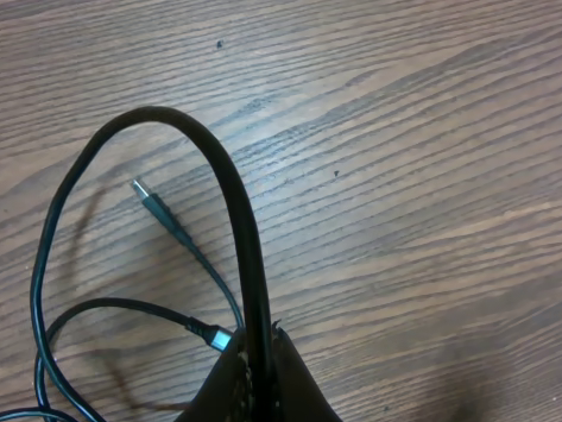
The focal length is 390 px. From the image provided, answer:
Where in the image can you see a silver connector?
(221,340)

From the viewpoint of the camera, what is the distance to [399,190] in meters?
0.267

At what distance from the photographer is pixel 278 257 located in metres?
0.253

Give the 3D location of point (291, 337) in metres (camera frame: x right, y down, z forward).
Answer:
(0.007, 0.083, 0.255)

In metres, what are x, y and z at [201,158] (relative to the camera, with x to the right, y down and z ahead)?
(-0.051, -0.033, 0.245)

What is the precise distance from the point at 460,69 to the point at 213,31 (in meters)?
0.172

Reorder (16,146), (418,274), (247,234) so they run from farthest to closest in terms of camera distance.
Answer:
(418,274) → (16,146) → (247,234)

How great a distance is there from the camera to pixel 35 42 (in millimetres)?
228

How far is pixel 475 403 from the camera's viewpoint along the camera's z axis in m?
0.277

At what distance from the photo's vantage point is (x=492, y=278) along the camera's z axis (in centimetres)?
27.9

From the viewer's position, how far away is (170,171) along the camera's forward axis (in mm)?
242

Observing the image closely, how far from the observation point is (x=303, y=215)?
10.07 inches

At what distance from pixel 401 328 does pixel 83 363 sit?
208mm

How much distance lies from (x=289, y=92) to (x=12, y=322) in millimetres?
225

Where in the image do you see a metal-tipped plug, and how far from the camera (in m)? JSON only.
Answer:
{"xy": [143, 191], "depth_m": 0.238}

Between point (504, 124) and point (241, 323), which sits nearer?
point (241, 323)

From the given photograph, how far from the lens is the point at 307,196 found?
0.841ft

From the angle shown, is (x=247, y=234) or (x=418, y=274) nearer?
(x=247, y=234)

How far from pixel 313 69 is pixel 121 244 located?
0.167 meters
